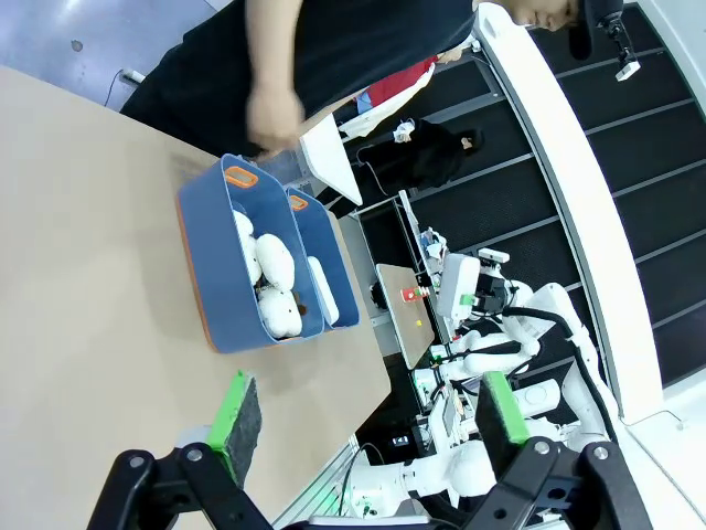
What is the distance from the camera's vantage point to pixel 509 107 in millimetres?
4496

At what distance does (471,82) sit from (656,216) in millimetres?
2853

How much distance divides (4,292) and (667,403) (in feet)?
18.573

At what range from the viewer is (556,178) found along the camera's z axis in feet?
13.821

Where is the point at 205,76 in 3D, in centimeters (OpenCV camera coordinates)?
(-25.3, -33.5, 60.5)

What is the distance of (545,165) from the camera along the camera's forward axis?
430.0 centimetres

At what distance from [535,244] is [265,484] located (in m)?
4.800

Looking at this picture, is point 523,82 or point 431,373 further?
point 523,82

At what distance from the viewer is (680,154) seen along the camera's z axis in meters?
3.556

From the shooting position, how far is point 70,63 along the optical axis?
1291mm

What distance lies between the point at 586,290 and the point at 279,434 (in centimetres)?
477.0

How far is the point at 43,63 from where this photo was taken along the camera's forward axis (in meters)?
1.141

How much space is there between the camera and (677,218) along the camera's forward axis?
3640 millimetres

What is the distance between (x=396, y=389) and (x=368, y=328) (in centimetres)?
126.7

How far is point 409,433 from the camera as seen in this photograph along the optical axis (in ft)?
8.909

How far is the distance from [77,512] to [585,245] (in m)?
4.883

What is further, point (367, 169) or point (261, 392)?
point (367, 169)

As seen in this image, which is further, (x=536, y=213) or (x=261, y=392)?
(x=536, y=213)

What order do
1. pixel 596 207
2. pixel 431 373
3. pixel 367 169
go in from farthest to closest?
pixel 596 207, pixel 367 169, pixel 431 373

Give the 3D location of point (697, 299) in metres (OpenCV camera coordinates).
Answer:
(4.230, 0.352, 3.585)

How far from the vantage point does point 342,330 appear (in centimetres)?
98.2

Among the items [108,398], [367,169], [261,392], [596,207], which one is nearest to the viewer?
[108,398]

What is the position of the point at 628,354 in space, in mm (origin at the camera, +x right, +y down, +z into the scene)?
(3311, 1007, 3941)
